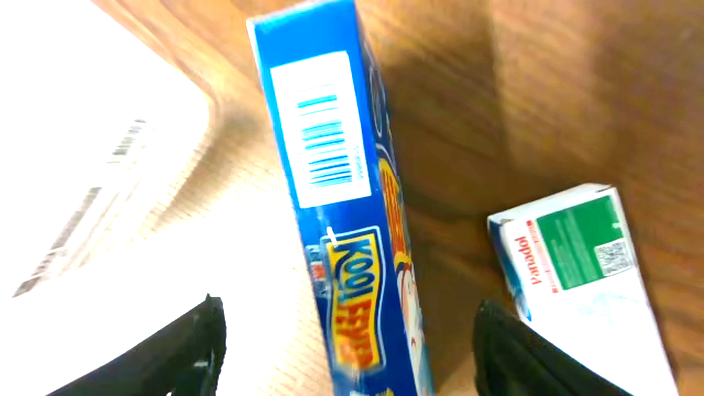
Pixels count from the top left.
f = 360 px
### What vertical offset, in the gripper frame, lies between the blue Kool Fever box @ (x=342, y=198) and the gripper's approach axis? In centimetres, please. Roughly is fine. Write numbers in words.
up by four centimetres

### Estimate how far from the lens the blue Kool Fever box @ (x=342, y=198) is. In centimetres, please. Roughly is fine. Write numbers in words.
nine centimetres

